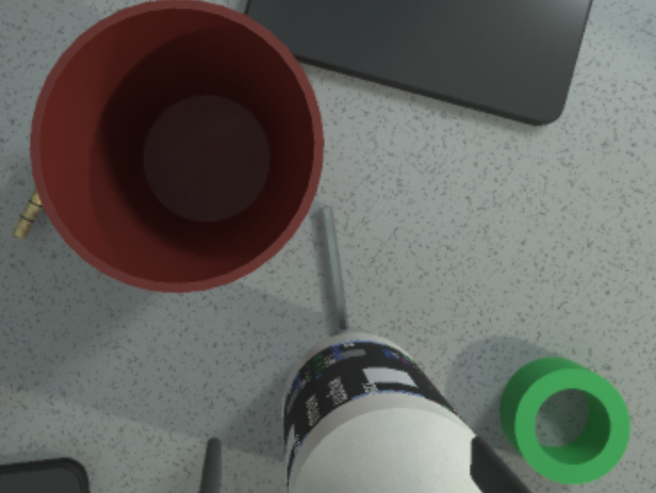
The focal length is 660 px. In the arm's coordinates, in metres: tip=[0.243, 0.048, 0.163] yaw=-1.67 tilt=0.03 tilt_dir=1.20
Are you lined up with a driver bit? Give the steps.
Driver bit: at (334, 268)
Where the gripper would land: (304, 310)
Error right in the image ≈ 0.013 m
Error up in the image ≈ 0.019 m
Image right, in the arm's axes = (cos(yaw), sin(yaw)) = (cos(-1.67), sin(-1.67)) = (-0.099, -0.995)
Image up, in the arm's axes = (-sin(yaw), cos(yaw)) = (0.995, -0.099)
Move = error right * image right + error up * image up = 0.013 * (-0.099, -0.995) + 0.019 * (0.995, -0.099) = (0.018, -0.015) m
Target = tip + move = (0.243, 0.048) + (0.018, -0.015) = (0.261, 0.033) m
Length of the move = sqrt(0.018^2 + (-0.015)^2) = 0.023 m
Lined up (within 0.02 m)? 0.023 >= 0.02, so no
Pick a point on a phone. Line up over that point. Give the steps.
Phone: at (421, 9)
Where the gripper would land: (304, 310)
Error right in the image ≈ 0.051 m
Error up in the image ≈ 0.134 m
Image right, in the arm's axes = (cos(yaw), sin(yaw)) = (cos(-1.67), sin(-1.67)) = (-0.099, -0.995)
Image up, in the arm's axes = (-sin(yaw), cos(yaw)) = (0.995, -0.099)
Move = error right * image right + error up * image up = 0.051 * (-0.099, -0.995) + 0.134 * (0.995, -0.099) = (0.128, -0.064) m
Target = tip + move = (0.243, 0.048) + (0.128, -0.064) = (0.371, -0.016) m
Length of the move = sqrt(0.128^2 + (-0.064)^2) = 0.143 m
Lined up to begin with (within 0.02 m)? 0.143 >= 0.02, so no
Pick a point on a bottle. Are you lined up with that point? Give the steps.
Bottle: at (373, 437)
Where the gripper would land: (304, 310)
Error right in the image ≈ 0.015 m
Error up in the image ≈ -0.016 m
Image right, in the arm's axes = (cos(yaw), sin(yaw)) = (cos(-1.67), sin(-1.67)) = (-0.099, -0.995)
Image up, in the arm's axes = (-sin(yaw), cos(yaw)) = (0.995, -0.099)
Move = error right * image right + error up * image up = 0.015 * (-0.099, -0.995) + (-0.016) * (0.995, -0.099) = (-0.017, -0.013) m
Target = tip + move = (0.243, 0.048) + (-0.017, -0.013) = (0.226, 0.035) m
Length of the move = sqrt((-0.017)^2 + (-0.013)^2) = 0.021 m
Lined up (within 0.02 m)? 0.021 >= 0.02, so no
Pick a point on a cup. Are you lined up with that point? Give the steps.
Cup: at (176, 146)
Where the gripper would land: (304, 310)
Error right in the image ≈ -0.058 m
Error up in the image ≈ 0.074 m
Image right, in the arm's axes = (cos(yaw), sin(yaw)) = (cos(-1.67), sin(-1.67)) = (-0.099, -0.995)
Image up, in the arm's axes = (-sin(yaw), cos(yaw)) = (0.995, -0.099)
Move = error right * image right + error up * image up = -0.058 * (-0.099, -0.995) + 0.074 * (0.995, -0.099) = (0.079, 0.050) m
Target = tip + move = (0.243, 0.048) + (0.079, 0.050) = (0.322, 0.098) m
Length of the move = sqrt(0.079^2 + 0.050^2) = 0.093 m
Lined up (within 0.02 m)? 0.093 >= 0.02, so no
